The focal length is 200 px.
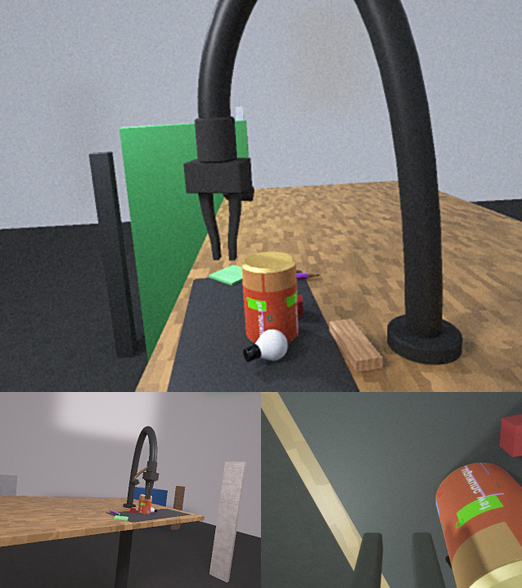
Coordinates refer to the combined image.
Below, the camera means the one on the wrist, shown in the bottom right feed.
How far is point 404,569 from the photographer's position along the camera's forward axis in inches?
10.63

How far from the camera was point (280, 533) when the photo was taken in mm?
1491

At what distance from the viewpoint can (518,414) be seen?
0.525 ft

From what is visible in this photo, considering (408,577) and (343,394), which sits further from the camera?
(408,577)

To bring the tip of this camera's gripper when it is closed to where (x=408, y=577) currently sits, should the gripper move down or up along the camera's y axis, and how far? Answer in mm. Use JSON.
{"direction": "down", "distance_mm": 94}

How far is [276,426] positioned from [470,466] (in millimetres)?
171

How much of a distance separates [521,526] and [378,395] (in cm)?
13.2

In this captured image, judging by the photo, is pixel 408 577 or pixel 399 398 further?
pixel 408 577

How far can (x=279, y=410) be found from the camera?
0.543 ft

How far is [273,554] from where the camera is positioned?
1.63m

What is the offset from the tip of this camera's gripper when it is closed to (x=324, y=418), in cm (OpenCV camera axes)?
(-5.9, -8.6, 6.2)

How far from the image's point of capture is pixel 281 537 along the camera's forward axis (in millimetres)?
1516

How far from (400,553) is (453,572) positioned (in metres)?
0.12

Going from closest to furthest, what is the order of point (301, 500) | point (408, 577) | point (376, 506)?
point (376, 506)
point (408, 577)
point (301, 500)

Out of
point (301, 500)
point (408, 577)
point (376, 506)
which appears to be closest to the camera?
point (376, 506)

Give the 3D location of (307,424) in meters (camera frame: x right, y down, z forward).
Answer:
(-0.071, -0.055, 0.170)

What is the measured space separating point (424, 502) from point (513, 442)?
0.312 ft

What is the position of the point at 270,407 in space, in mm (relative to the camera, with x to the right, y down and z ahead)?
(-99, -67, 164)

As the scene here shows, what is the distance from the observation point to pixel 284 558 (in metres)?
1.64

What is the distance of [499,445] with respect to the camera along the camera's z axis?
174 millimetres

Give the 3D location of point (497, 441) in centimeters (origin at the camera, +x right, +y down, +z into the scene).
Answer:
(9.0, -4.1, 17.2)

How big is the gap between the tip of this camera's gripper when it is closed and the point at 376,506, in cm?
11.2

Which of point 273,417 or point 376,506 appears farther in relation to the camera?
point 376,506

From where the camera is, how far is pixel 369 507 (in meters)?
0.22

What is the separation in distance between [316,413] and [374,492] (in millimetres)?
88
